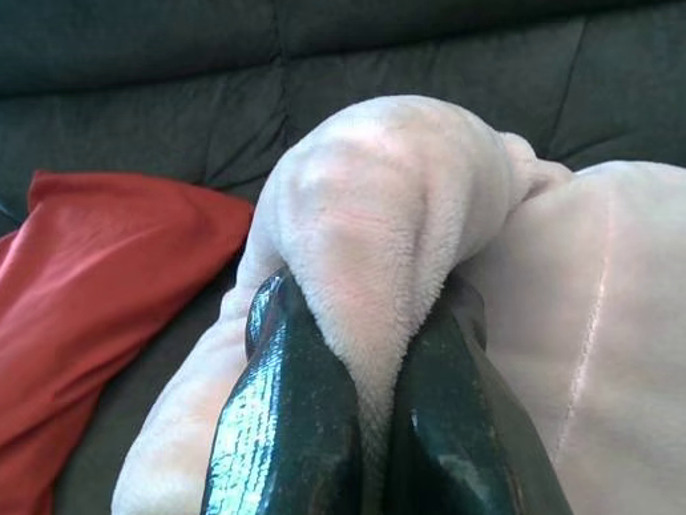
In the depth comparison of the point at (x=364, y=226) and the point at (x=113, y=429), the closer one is the point at (x=364, y=226).
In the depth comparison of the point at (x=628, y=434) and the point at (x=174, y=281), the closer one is the point at (x=628, y=434).
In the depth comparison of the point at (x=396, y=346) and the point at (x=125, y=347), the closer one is the point at (x=396, y=346).
